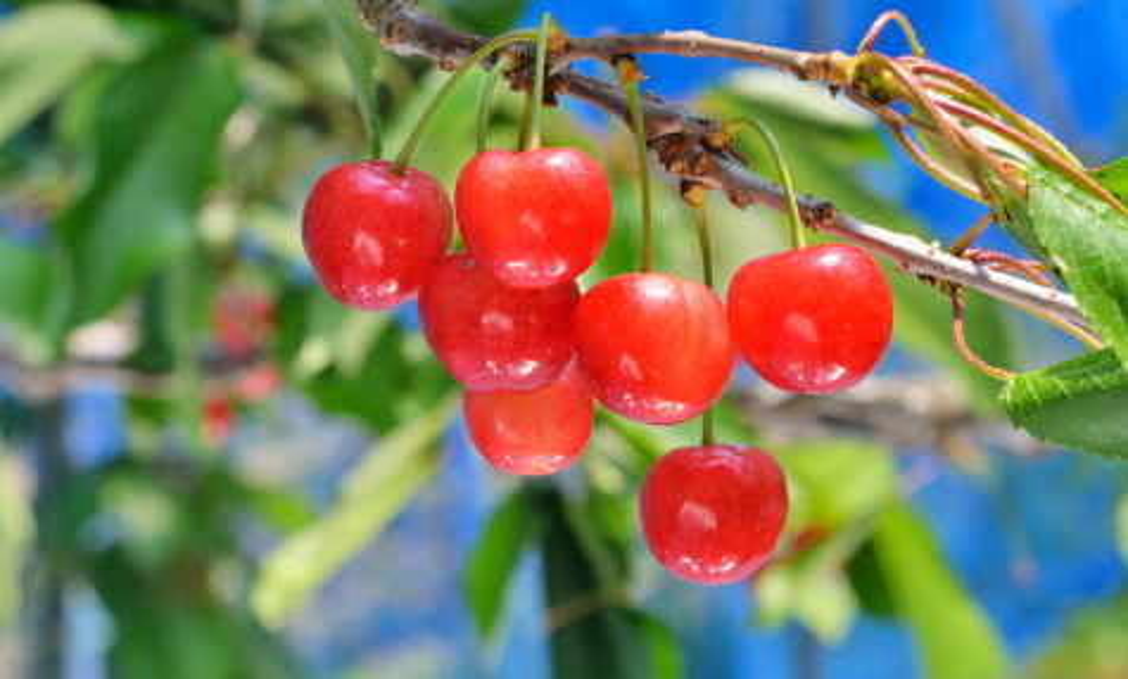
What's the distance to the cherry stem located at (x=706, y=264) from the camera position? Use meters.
0.256 meters
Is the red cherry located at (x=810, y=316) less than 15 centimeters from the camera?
nope
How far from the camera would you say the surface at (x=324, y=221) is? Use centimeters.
24.8 centimeters
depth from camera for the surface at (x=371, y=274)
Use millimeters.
245 millimeters
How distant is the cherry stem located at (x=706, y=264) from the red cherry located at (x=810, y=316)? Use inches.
1.0 inches
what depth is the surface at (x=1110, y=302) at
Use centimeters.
21.4 centimeters
